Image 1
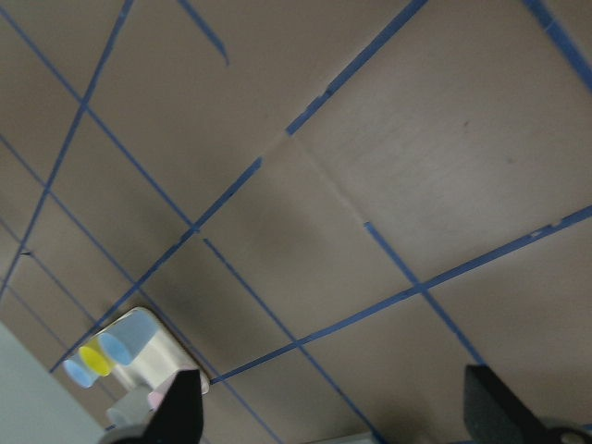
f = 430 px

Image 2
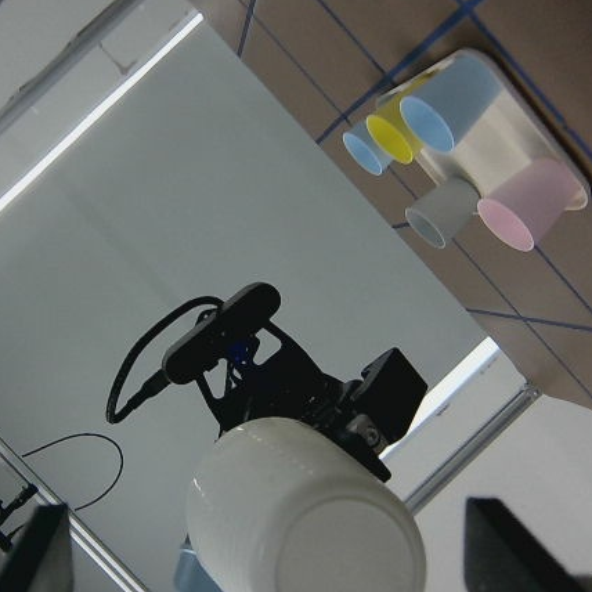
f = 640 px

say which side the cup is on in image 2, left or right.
right
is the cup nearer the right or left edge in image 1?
left
